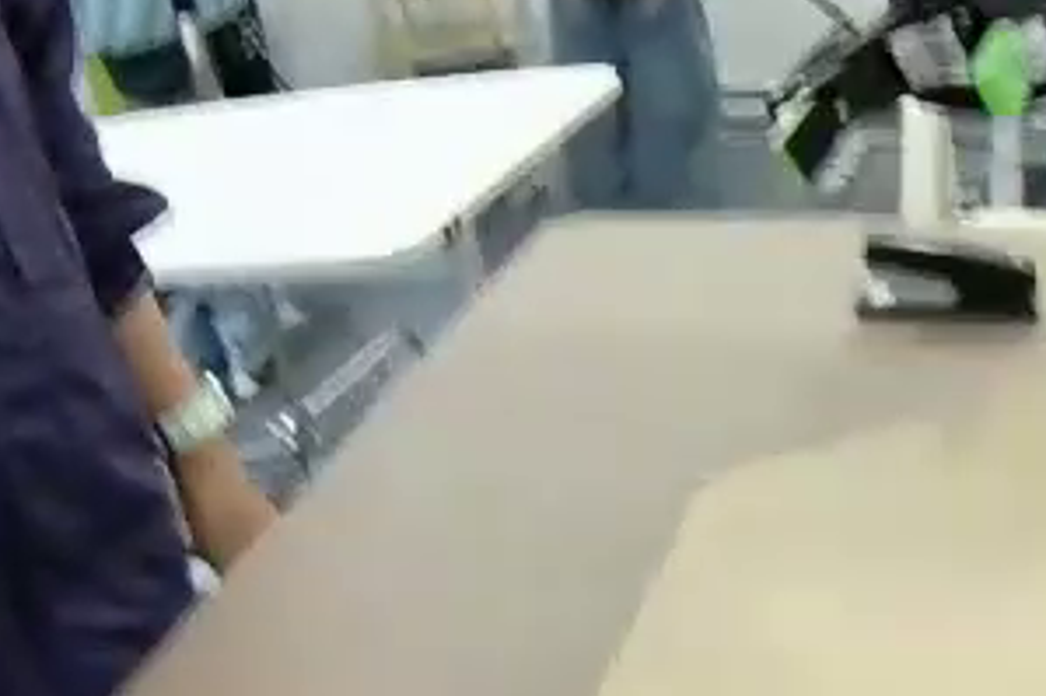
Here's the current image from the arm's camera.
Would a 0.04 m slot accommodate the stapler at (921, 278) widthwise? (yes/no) no
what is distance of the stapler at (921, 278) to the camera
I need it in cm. 79.9 cm
